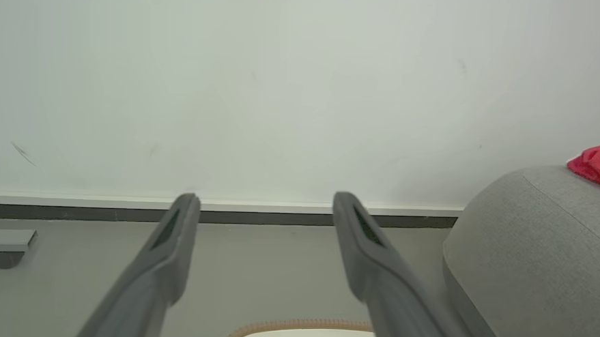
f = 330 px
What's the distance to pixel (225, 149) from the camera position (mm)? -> ~724 mm
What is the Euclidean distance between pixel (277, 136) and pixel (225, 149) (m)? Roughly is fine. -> ~0.12 m
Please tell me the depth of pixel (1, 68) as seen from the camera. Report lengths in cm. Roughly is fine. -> ~54 cm
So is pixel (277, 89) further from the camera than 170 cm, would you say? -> no
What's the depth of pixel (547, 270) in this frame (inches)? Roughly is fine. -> ~20 in
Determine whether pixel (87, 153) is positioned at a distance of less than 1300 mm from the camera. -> yes
